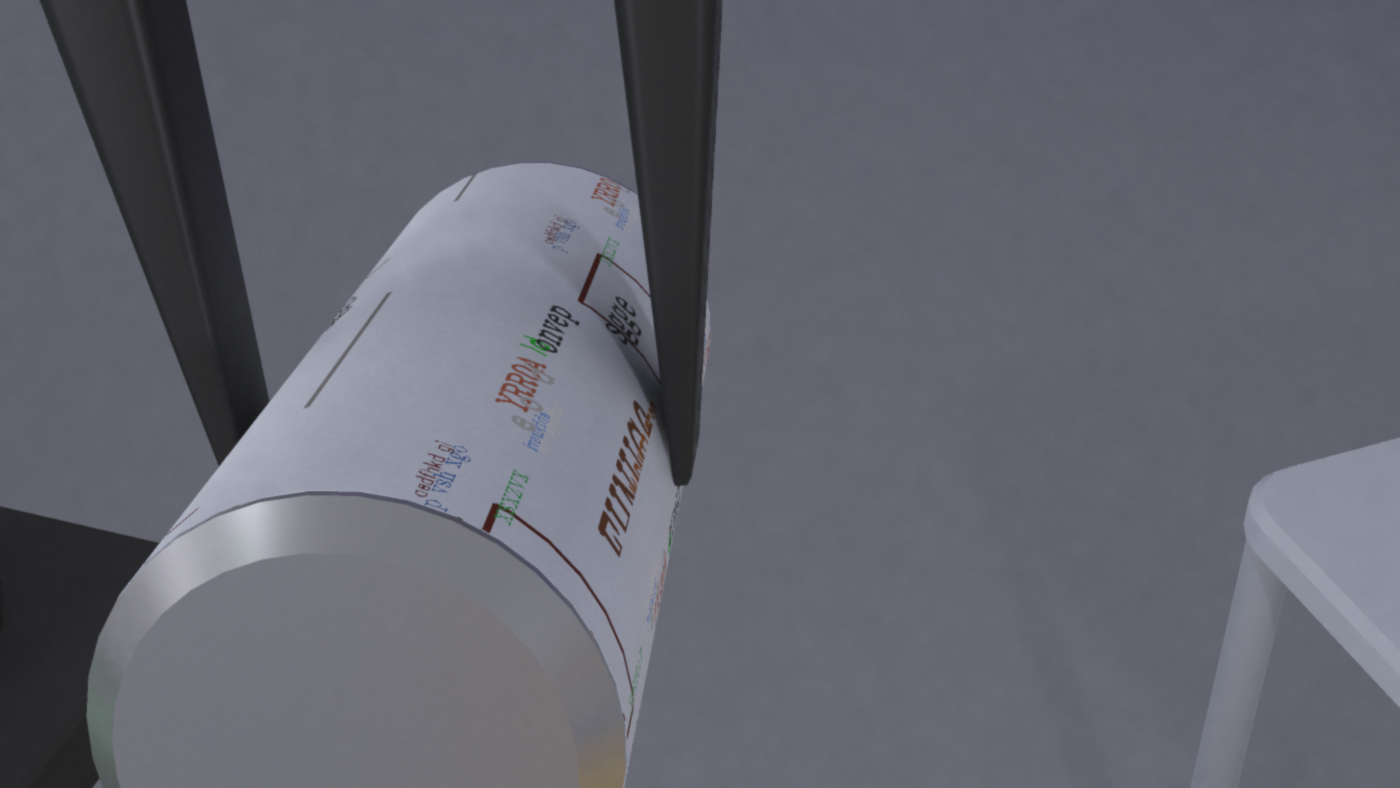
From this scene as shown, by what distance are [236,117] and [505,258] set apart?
225.7 centimetres

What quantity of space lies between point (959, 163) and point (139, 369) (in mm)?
994

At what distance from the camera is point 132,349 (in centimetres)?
199.5

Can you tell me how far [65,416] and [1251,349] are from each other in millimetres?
1223

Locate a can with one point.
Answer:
[423, 527]

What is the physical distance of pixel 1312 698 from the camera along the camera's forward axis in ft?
5.20

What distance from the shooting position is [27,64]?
2524 mm

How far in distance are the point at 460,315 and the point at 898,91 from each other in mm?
2285

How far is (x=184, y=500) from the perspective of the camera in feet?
5.89

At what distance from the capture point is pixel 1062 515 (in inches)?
69.89

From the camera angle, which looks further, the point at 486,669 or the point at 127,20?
the point at 127,20

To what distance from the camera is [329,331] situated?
236mm

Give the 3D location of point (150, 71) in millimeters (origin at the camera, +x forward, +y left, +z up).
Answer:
(218, 63, 37)

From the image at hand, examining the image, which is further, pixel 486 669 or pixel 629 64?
pixel 629 64

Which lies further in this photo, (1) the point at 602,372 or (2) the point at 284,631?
(1) the point at 602,372

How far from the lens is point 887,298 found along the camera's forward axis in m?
2.07

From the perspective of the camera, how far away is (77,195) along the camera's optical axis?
224.9 centimetres

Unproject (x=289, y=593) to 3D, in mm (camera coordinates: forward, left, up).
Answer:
(174, 38, -18)
